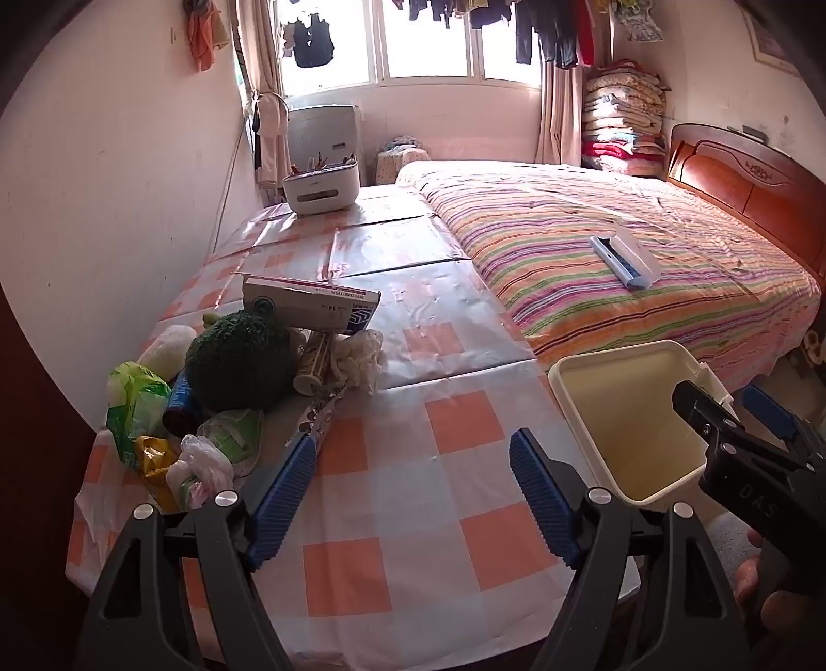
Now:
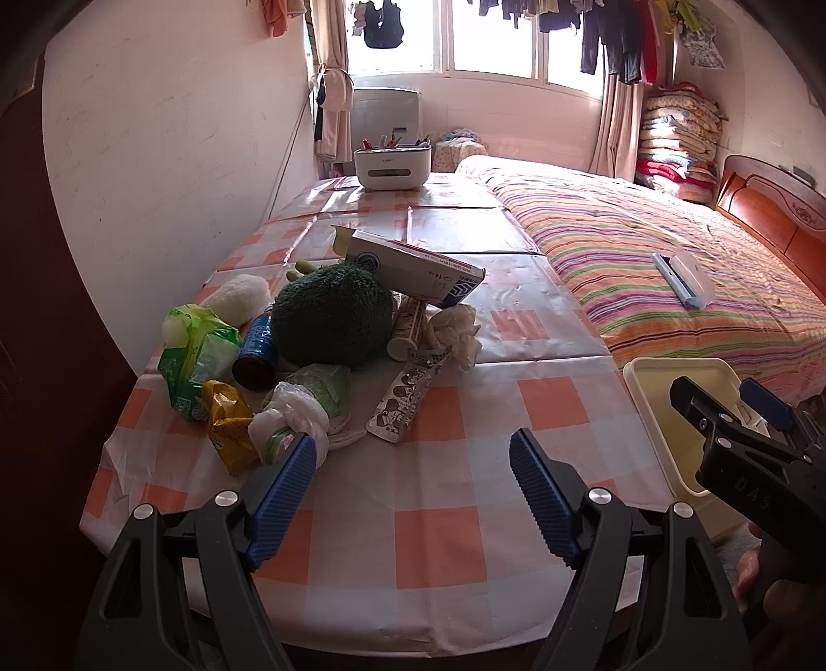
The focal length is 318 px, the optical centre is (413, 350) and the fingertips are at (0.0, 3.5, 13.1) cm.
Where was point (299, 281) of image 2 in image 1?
[201, 335]
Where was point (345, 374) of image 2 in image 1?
[255, 417]
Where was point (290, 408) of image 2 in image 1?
[193, 459]
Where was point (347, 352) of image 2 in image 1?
[253, 396]
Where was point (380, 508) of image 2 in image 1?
[290, 542]
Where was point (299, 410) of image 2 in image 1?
[201, 460]
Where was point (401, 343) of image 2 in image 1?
[304, 380]
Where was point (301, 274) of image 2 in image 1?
[211, 324]
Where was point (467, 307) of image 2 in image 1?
[368, 334]
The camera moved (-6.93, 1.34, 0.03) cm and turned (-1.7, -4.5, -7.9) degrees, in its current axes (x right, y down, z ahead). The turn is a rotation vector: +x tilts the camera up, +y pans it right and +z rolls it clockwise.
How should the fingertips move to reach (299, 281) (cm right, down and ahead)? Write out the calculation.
Match in image 1: (201, 335)
Lens distortion: too large to triangulate
Depth ≈ 24.9 cm
Right of the camera ≈ -9.5 cm
Down from the camera ≈ -5.8 cm
From the fingertips = (right, down, depth) - fingertips = (-9.5, -5.8, 24.9) - (0.0, 3.5, 13.1) = (-9.5, -9.3, 11.8) cm
Between the fingers? no
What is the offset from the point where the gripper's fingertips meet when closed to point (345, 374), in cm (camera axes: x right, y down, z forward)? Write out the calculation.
Match in image 1: (255, 417)
Lens distortion: too large to triangulate
Depth ≈ 26.6 cm
Right of the camera = (x - centre x) * depth / focal length = (345 - 413) * 26.6 / 318 = -5.7 cm
Down from the camera = (y - centre y) * depth / focal length = (374 - 350) * 26.6 / 318 = 2.0 cm
From the fingertips = (right, down, depth) - fingertips = (-5.7, 2.0, 26.6) - (0.0, 3.5, 13.1) = (-5.7, -1.5, 13.5) cm
Between the fingers? no
